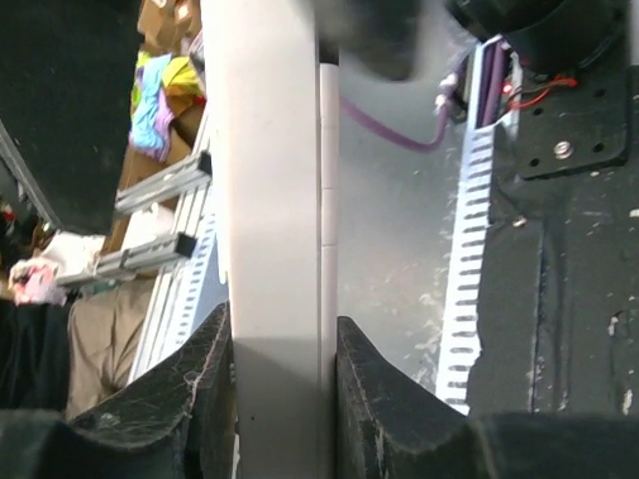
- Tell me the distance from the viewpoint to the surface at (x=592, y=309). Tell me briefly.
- 31.6 cm, roughly.
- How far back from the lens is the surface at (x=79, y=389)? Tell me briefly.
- 107.3 cm or so.
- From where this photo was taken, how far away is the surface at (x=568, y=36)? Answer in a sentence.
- That's 34.7 cm.
